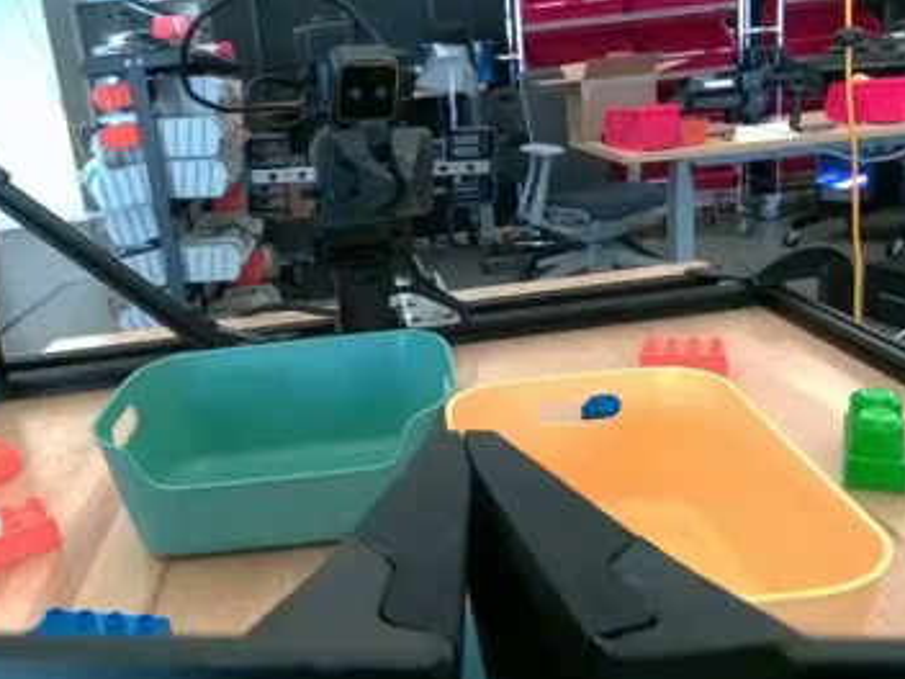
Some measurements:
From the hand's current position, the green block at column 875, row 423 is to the right.
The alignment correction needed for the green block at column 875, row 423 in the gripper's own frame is 0.253 m to the right and 0.151 m down.
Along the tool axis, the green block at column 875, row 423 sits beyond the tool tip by 0.295 m.
